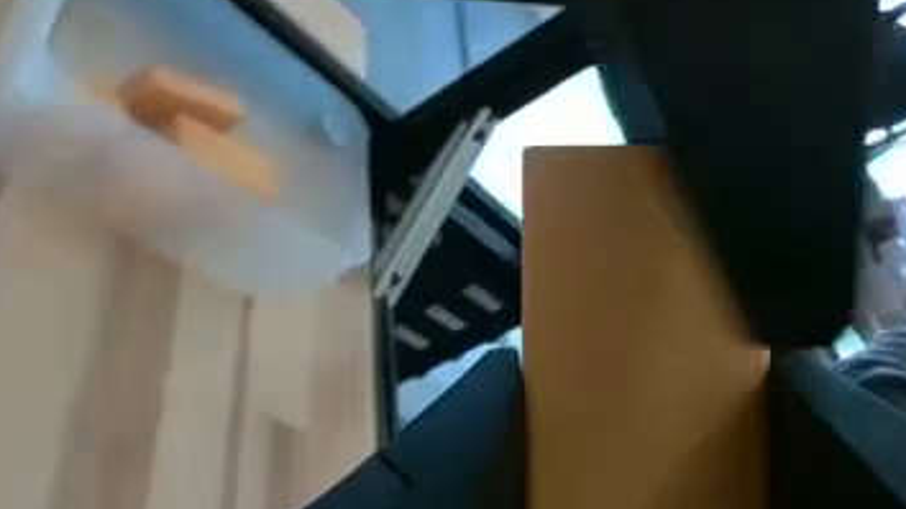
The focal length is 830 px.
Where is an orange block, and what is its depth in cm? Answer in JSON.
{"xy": [167, 95], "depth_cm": 42.4}
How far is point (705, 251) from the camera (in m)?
0.09
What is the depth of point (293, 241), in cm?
41.7
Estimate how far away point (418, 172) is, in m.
0.61
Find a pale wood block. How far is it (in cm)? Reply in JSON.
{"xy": [643, 364], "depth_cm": 9.3}
